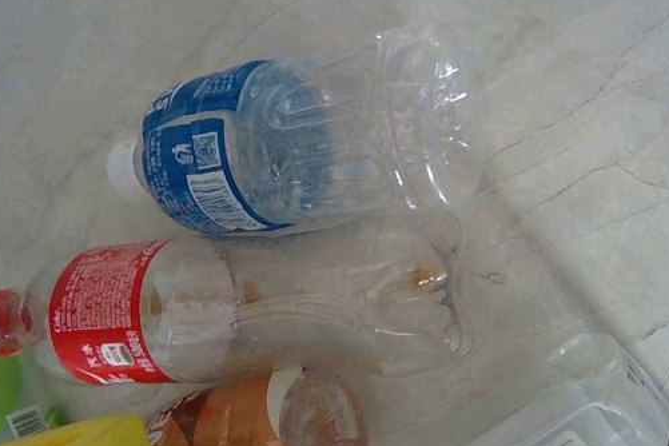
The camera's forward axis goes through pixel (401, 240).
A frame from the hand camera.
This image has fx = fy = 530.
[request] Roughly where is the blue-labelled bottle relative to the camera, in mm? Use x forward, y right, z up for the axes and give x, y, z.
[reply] (165, -24, 32)
